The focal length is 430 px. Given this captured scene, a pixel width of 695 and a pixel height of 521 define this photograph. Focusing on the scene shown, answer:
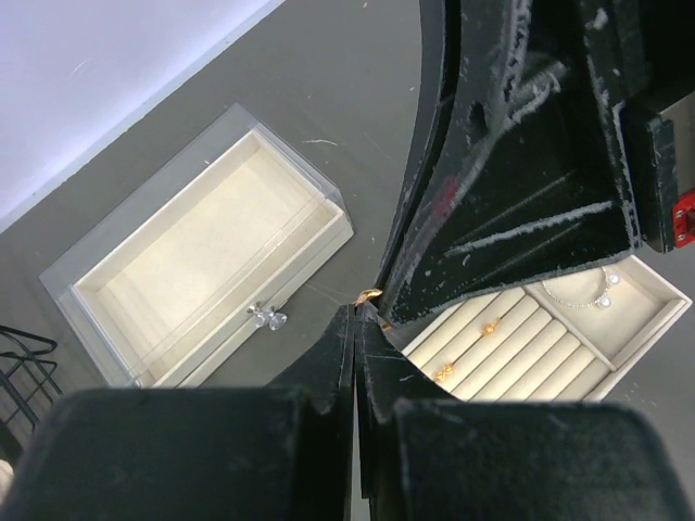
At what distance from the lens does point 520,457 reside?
1.21 inches

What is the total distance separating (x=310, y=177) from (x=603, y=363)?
0.296 meters

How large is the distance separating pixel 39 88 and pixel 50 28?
0.213 feet

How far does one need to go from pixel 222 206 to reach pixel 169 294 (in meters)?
0.098

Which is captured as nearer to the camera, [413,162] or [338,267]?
[413,162]

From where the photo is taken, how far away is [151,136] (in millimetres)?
517

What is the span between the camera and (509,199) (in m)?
0.118

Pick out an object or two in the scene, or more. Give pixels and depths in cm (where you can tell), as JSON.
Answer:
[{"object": "crystal knob", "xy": [266, 317], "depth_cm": 37.1}, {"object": "clear-lidded beige box", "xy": [206, 251]}, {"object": "beige slotted tray", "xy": [641, 326], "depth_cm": 36.6}]

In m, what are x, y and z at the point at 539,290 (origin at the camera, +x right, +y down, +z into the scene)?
(0.170, 0.027, 0.387)

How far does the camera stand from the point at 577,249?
0.413ft

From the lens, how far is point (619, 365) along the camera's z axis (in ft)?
1.131

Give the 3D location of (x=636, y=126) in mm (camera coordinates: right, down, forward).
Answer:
(59, -28, 87)

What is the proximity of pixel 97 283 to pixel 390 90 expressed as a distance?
0.370 m

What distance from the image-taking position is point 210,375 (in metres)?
0.412

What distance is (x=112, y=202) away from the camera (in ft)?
1.627

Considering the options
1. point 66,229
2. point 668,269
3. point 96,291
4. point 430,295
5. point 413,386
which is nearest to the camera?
point 413,386

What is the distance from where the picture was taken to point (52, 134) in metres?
0.493

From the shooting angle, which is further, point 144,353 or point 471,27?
point 144,353
